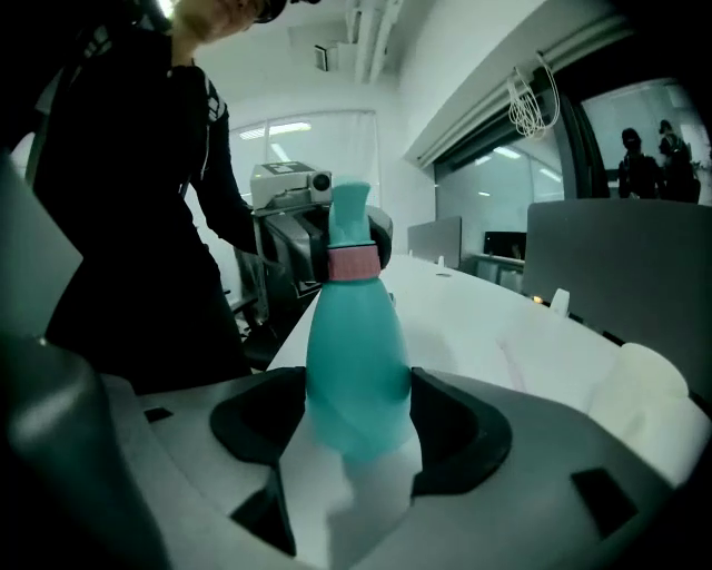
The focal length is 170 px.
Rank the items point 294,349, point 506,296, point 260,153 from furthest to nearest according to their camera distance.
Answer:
point 260,153 > point 506,296 > point 294,349

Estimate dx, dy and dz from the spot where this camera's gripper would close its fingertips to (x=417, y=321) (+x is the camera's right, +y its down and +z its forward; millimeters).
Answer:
(120, 11, 196)

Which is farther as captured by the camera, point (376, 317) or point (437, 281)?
point (437, 281)

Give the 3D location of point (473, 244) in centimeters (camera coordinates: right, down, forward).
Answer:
(113.5, -41.8, 142.9)

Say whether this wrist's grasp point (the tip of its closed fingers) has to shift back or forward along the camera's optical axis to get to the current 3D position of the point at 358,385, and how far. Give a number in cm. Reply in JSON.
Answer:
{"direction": "back", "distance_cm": 3.5}

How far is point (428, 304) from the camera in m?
0.373

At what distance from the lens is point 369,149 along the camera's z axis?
143.8 centimetres

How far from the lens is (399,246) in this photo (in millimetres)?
1722

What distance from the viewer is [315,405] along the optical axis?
79 mm

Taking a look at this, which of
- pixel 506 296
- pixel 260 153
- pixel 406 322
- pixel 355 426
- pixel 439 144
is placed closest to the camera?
pixel 355 426

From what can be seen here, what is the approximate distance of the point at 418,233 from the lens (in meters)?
1.133

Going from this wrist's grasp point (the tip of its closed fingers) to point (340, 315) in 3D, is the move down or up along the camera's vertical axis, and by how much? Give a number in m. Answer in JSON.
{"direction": "up", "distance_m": 0.040}

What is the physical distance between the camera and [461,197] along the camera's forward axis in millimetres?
1377

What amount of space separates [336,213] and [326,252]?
0.064ft

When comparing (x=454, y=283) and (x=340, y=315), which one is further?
(x=454, y=283)

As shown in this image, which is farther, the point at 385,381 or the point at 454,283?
the point at 454,283

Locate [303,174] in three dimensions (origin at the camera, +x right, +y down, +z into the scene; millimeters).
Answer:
(-55, -115, 148)

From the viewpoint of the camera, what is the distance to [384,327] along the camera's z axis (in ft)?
0.256

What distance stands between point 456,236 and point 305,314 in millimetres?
700

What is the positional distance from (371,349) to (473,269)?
1.921 metres

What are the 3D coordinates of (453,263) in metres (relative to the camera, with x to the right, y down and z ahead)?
(0.453, -0.113, 0.727)

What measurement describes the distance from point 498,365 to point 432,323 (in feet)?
0.448

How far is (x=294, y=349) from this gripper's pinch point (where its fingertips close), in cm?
16.6

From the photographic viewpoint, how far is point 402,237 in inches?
66.89

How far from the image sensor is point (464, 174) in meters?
1.270

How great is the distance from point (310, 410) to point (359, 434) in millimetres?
31

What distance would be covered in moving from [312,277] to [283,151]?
6.864ft
